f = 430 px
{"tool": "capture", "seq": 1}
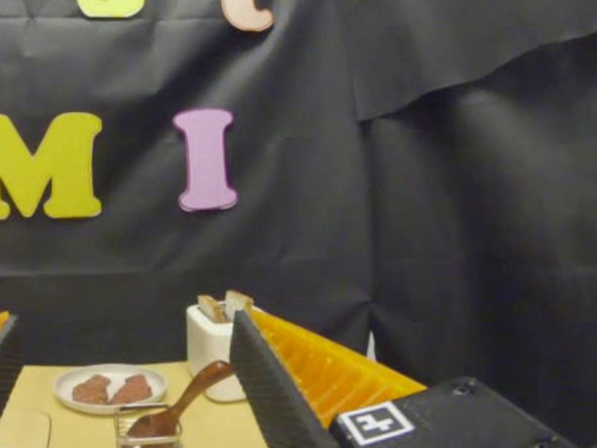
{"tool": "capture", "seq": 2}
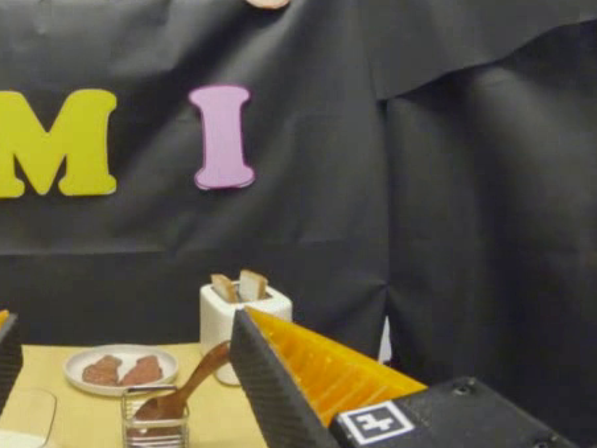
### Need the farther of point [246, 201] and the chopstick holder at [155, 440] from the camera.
point [246, 201]

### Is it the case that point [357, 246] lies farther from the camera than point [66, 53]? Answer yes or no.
yes

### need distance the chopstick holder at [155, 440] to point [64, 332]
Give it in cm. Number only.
72.6

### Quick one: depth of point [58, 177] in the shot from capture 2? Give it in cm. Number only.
93.5

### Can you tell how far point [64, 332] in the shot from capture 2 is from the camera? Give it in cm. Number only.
98.3

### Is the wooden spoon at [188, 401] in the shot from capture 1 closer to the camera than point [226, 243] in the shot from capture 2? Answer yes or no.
yes

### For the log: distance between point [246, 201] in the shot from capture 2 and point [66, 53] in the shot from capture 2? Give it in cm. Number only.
65.2

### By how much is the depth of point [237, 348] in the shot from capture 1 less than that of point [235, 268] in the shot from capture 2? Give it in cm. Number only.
95.6

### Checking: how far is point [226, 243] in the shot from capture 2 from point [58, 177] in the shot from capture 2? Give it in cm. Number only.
47.8

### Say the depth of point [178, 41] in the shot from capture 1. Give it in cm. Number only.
104.9

